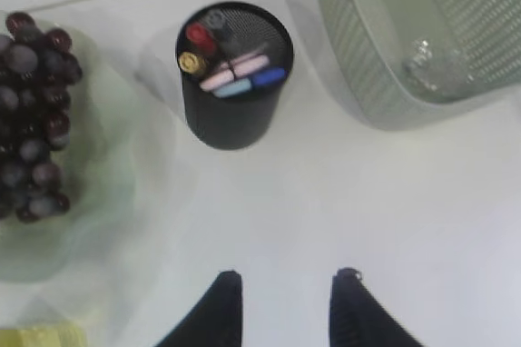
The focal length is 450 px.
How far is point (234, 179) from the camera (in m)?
0.397
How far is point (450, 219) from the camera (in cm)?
42.0
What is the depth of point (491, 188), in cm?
43.6
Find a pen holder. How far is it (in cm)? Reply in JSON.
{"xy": [231, 122], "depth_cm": 33.6}
